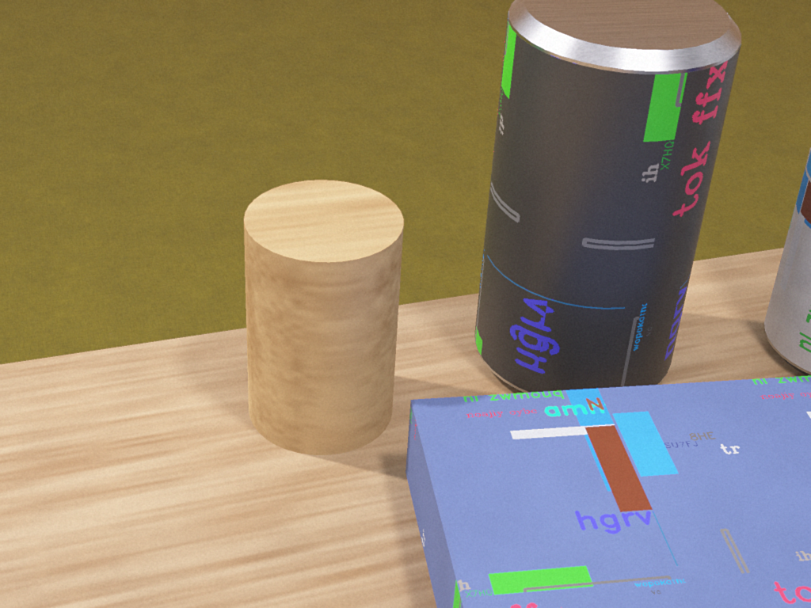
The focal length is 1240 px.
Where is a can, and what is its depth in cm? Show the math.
Position in the image: (599, 187)
Edges: (490, 183), (705, 205)
Span in the image = sqrt((705 - 490)^2 + (205 - 183)^2) = 216 px
Actual span: about 6.4 cm
Distance from the camera = focal length * actual span / span in the image = 1240 * 6.4 / 216 = 36.7 cm
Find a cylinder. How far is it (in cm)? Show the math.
Position in the image: (321, 314)
Edges: (323, 180), (323, 454)
Span in the image = 454 - 180 = 274 px
Actual span: about 8.1 cm
Distance from the camera = focal length * actual span / span in the image = 1240 * 8.1 / 274 = 36.7 cm
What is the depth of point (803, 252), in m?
0.40
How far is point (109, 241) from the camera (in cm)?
188.8
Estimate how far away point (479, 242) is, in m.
1.94
